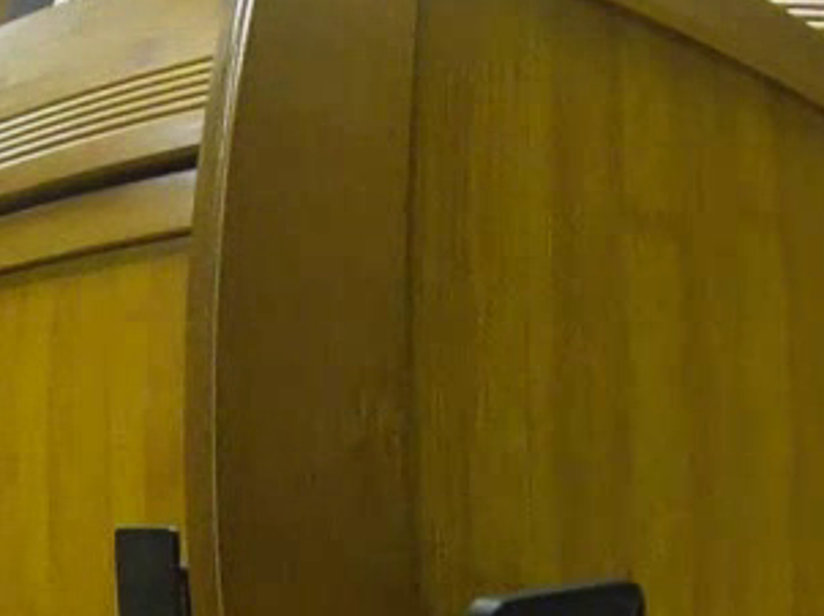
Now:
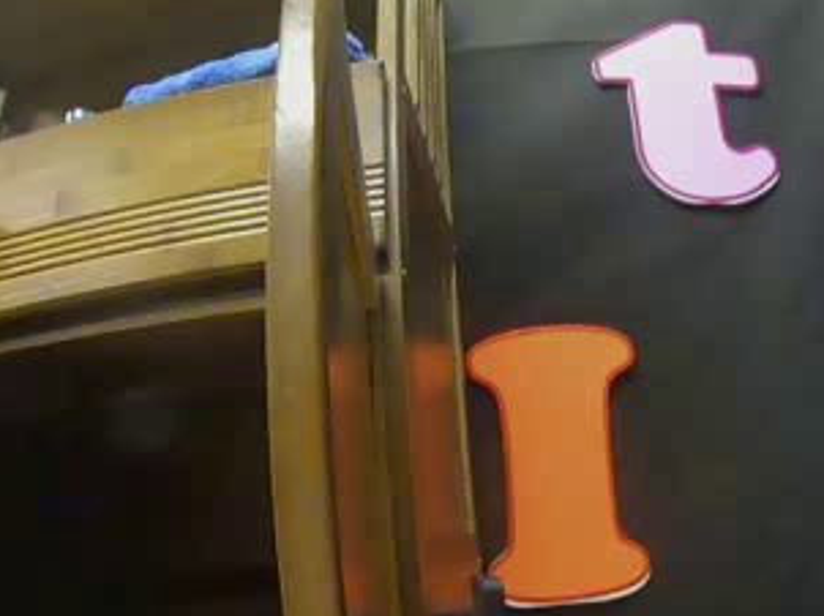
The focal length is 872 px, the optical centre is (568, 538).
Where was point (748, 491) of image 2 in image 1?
out of view
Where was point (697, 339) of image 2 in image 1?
out of view
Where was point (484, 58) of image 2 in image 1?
out of view
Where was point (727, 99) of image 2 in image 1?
out of view
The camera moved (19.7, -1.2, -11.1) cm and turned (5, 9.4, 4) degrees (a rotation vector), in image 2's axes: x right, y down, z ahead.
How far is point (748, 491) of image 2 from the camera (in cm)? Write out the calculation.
Same point in image 1: out of view, so can't triangulate
Depth ≈ 92.5 cm
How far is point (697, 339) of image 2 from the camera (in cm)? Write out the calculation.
Same point in image 1: out of view, so can't triangulate
Depth ≈ 92.3 cm
